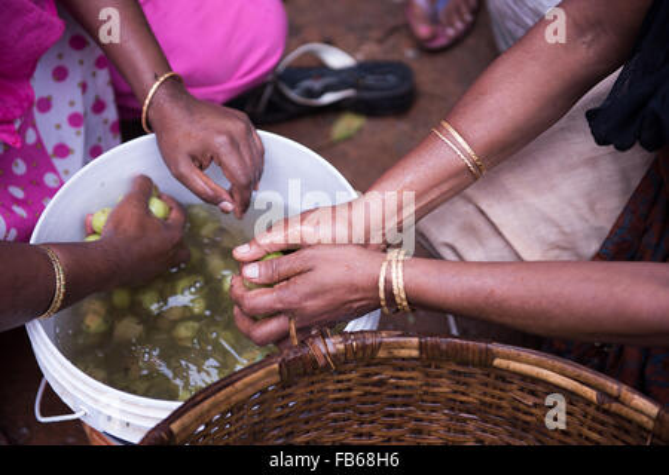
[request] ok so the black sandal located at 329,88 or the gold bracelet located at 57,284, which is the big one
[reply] Probably the black sandal.
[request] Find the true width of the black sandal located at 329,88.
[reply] Somewhere near 0.086 m.
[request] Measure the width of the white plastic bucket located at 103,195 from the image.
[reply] It measures about 0.312 m.
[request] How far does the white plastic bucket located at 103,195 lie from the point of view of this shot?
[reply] It's about 0.932 m away.
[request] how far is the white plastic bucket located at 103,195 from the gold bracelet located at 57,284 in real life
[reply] I'd say 0.156 m.
